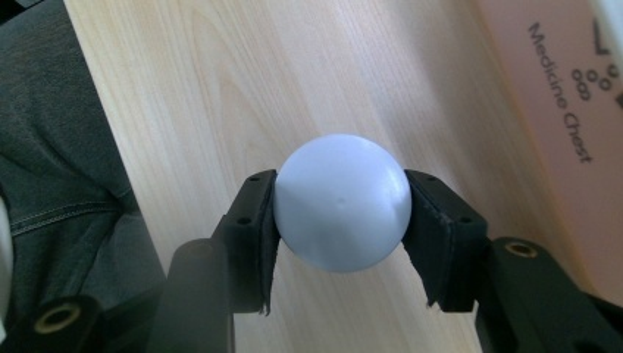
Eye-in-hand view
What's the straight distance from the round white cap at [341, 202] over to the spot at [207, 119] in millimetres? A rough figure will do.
It comes to 111 mm.
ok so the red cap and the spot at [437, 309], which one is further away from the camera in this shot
This image doesn't seem to have a red cap in it.
